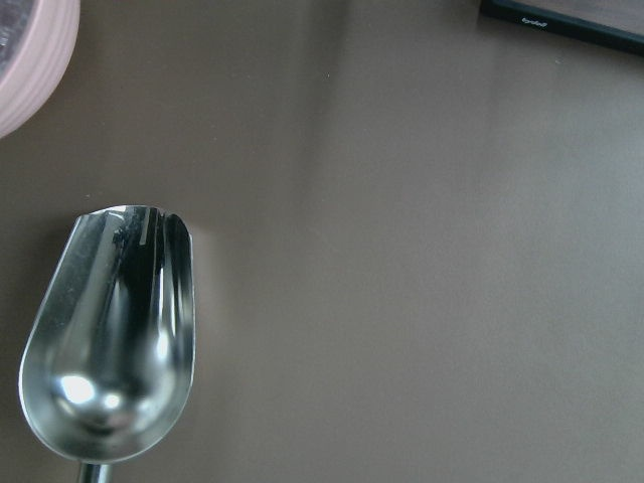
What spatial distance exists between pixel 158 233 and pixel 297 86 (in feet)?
0.417

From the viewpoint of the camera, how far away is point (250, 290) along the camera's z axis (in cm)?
30.2

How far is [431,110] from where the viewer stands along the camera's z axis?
299 mm

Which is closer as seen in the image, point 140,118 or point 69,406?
point 69,406

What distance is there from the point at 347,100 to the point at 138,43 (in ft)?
0.450

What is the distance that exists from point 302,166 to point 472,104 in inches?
4.59

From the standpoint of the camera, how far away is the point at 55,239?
0.978 ft

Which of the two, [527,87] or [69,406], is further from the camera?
[527,87]

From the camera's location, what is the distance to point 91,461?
0.253 m

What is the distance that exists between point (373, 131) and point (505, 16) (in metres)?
0.110

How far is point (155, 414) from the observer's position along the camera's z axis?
0.272 meters

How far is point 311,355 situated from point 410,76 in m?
0.191

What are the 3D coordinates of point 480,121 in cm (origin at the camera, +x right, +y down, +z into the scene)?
(10.1, -7.7, 30.0)

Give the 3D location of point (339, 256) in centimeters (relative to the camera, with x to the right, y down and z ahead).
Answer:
(1.1, 1.0, 30.2)

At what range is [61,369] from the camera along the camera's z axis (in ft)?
0.870

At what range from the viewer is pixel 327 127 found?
298mm

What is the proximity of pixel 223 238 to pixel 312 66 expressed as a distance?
0.406 ft

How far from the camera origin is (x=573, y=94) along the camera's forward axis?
0.986ft

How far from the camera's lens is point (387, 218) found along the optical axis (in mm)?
302

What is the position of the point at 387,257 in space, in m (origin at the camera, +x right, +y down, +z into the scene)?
(0.042, 0.011, 0.303)

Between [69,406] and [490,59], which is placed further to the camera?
[490,59]
